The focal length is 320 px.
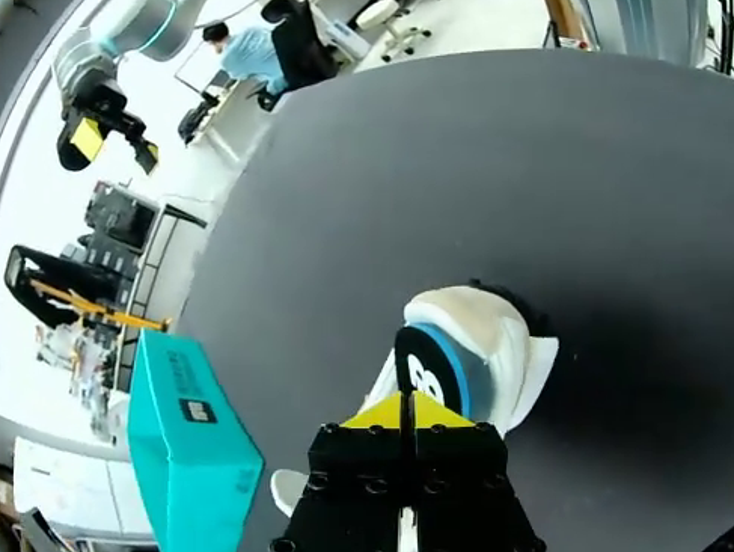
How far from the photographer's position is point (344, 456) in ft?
0.24

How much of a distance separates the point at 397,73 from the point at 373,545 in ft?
1.95

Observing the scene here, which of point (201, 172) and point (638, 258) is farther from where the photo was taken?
point (201, 172)

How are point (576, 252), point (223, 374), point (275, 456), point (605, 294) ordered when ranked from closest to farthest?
point (605, 294) → point (576, 252) → point (275, 456) → point (223, 374)

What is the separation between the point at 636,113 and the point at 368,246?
0.33 meters

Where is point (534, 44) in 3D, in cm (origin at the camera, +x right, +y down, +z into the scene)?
(88.5, -131.0, 125.0)

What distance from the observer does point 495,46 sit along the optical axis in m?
1.43

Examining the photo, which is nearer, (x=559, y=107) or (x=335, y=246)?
(x=559, y=107)

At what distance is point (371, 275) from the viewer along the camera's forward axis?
351 millimetres

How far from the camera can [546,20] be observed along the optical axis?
1249 mm

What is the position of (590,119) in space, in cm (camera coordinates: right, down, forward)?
(21.5, -15.7, 23.0)

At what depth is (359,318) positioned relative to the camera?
0.34m

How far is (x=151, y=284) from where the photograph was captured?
254.7 centimetres

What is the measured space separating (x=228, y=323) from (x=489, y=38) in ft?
6.86

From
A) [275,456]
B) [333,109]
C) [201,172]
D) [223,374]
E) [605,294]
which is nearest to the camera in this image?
[605,294]

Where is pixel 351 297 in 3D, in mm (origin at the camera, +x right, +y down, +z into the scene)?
(-17, 25, 360)

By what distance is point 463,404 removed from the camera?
0.472 feet

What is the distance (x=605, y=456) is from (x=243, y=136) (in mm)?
3060

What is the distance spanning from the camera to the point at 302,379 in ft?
1.23

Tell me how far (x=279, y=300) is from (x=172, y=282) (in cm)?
284.8

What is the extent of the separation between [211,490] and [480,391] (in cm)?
40.2

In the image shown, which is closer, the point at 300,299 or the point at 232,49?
the point at 300,299

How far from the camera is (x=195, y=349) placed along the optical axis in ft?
1.94
